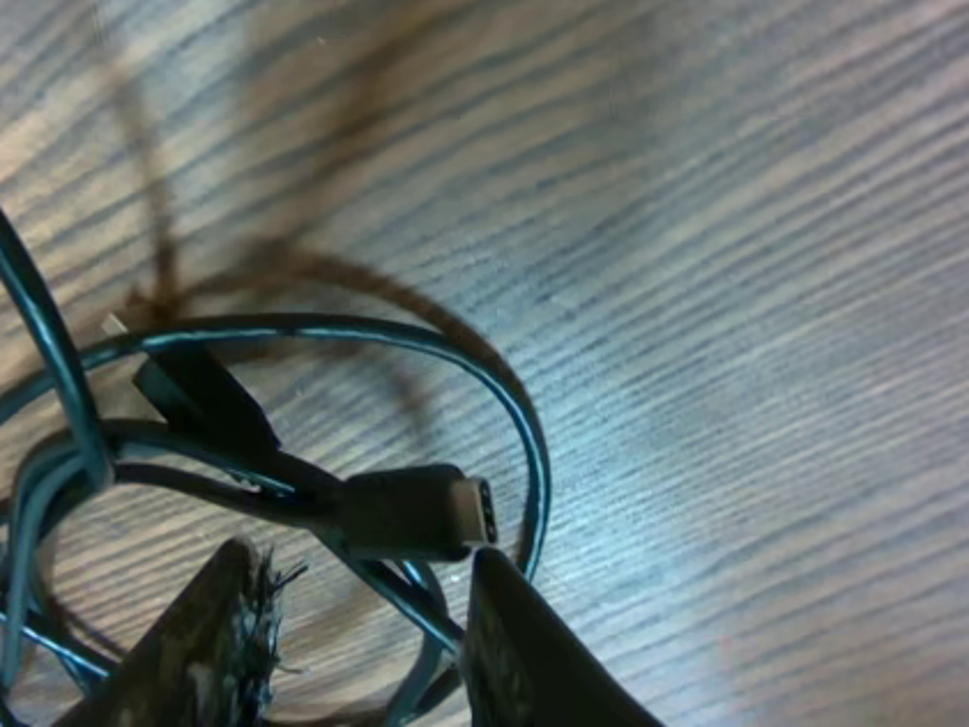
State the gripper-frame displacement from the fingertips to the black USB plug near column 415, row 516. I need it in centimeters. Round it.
right: 0 cm, up: 0 cm, forward: 1 cm
